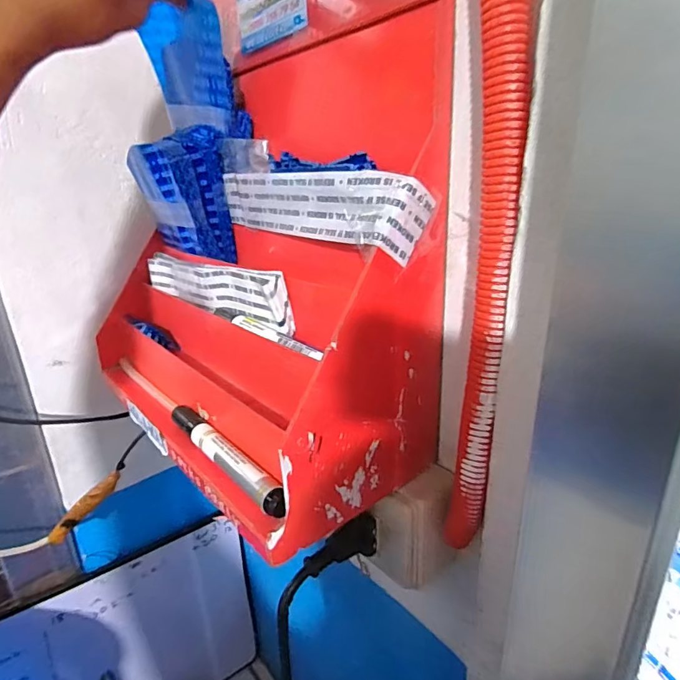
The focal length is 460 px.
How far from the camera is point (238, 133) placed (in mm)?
360

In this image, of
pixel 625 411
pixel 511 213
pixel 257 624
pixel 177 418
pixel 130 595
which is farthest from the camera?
pixel 257 624

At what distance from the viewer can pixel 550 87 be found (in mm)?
179

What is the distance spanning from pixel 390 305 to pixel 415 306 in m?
0.021

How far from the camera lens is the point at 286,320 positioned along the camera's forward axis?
0.298m

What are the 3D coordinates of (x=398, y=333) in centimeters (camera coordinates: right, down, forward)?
(3.4, -0.4, 26.1)

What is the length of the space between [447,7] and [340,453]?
23.3 centimetres

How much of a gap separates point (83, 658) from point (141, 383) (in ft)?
1.364

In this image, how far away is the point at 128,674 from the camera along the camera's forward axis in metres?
0.603

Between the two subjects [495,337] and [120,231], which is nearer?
[495,337]

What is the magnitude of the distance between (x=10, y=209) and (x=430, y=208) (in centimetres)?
38.3

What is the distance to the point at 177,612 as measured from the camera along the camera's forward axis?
0.617m

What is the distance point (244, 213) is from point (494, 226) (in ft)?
0.699

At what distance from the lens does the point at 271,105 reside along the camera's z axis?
37.4cm

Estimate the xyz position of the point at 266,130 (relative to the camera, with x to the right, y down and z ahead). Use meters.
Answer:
(-0.061, -0.174, 0.382)

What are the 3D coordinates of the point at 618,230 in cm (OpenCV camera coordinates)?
(10.2, -4.0, 16.8)

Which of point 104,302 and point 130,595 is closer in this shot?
point 104,302

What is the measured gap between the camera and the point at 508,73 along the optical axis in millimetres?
198

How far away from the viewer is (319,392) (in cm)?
23.1

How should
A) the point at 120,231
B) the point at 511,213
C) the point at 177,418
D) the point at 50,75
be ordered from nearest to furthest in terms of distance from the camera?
1. the point at 511,213
2. the point at 177,418
3. the point at 50,75
4. the point at 120,231

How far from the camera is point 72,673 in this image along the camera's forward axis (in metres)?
0.562

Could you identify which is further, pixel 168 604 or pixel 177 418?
pixel 168 604

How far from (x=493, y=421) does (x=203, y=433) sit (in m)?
0.186
